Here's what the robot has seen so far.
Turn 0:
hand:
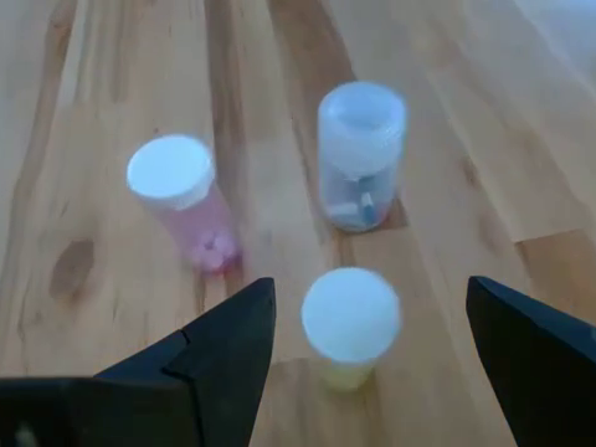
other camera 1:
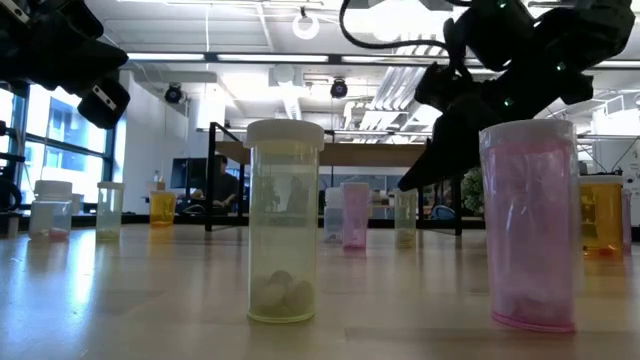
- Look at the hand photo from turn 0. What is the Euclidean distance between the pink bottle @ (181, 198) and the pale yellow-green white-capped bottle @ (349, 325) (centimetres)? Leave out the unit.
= 6.7
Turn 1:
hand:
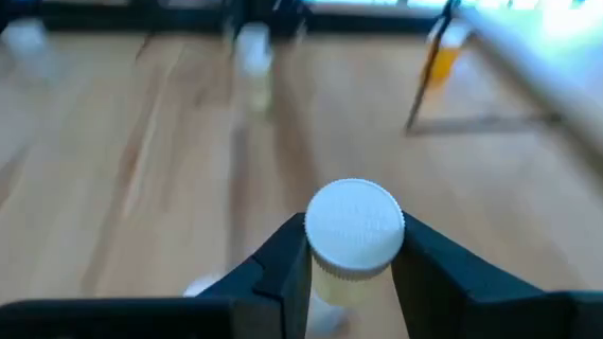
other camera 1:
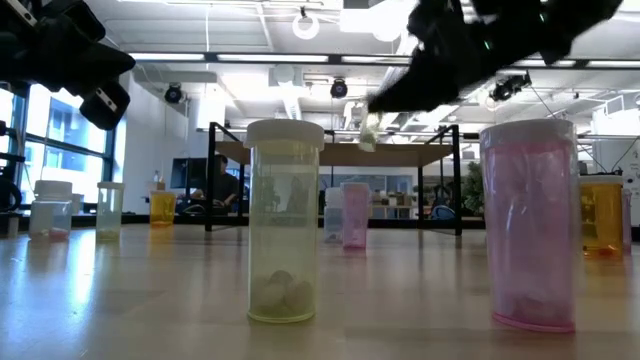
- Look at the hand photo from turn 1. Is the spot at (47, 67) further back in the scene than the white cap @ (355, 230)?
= Yes.
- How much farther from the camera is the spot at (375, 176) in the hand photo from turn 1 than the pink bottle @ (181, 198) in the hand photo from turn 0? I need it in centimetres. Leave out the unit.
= 20.9
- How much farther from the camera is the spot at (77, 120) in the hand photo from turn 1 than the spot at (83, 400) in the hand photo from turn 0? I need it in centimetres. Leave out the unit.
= 33.3
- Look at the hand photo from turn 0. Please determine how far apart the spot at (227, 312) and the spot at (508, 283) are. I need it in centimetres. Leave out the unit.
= 13.4
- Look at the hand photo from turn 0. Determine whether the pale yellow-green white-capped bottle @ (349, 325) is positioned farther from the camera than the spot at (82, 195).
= No.
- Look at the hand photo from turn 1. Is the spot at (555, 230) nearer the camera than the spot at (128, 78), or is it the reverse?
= spot at (555, 230)
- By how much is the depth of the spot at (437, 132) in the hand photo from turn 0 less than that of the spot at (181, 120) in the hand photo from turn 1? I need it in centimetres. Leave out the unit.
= 16.8
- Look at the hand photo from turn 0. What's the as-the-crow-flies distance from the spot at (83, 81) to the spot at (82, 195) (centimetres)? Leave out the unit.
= 8.7
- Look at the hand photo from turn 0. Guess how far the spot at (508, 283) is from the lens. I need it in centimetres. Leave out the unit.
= 16.7
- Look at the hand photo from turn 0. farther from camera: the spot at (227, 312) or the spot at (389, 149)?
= spot at (389, 149)
